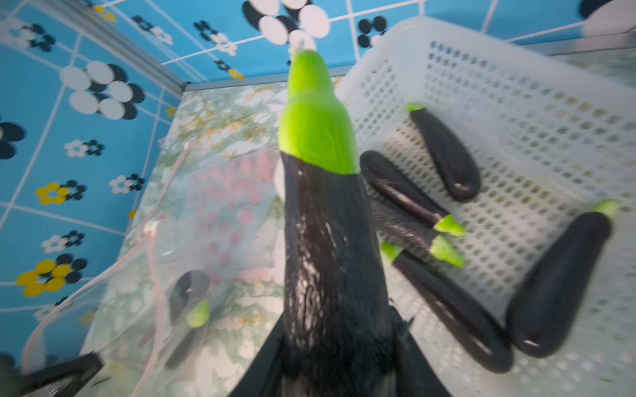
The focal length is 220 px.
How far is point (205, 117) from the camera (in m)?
0.547
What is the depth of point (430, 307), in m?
0.246
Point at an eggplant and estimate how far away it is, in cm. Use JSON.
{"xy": [453, 161], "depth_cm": 26.2}
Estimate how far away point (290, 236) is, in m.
0.074
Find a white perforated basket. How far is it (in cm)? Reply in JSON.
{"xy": [542, 120], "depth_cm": 22.5}
